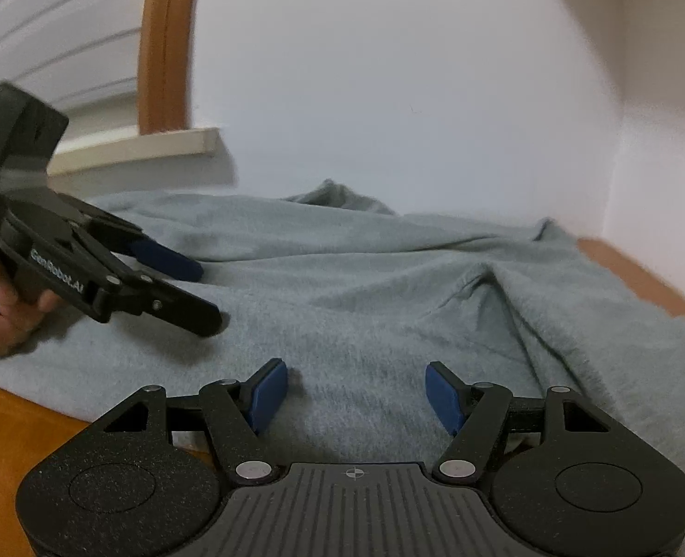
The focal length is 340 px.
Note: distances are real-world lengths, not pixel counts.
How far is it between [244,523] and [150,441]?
31mm

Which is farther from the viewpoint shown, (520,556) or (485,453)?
(485,453)

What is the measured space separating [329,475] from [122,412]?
0.056 m

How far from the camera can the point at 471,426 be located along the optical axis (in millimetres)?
68

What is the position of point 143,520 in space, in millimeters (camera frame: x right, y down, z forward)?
(-34, 39, 38)

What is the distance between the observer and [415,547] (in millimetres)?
37

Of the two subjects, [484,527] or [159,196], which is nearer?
[484,527]

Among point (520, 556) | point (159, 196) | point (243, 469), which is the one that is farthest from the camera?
point (159, 196)

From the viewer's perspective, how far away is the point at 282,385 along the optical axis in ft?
0.399

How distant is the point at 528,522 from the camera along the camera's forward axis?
3.8 cm

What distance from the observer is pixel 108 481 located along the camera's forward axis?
0.044 meters

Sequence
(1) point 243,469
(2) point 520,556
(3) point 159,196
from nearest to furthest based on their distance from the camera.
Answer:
(2) point 520,556 < (1) point 243,469 < (3) point 159,196

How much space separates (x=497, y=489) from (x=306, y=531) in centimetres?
3.3

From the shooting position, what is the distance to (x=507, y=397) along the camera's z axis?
8.0cm

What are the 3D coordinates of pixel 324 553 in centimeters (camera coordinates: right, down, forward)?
(-0.3, 3.9, 3.7)

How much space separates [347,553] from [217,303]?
0.522ft

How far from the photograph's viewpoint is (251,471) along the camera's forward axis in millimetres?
53

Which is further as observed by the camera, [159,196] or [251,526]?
[159,196]

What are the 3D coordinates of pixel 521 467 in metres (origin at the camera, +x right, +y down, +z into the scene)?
(0.033, 0.035, 0.050)

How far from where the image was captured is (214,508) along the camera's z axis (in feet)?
0.141

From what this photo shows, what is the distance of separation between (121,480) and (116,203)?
1.282ft

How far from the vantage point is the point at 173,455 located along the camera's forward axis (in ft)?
0.179
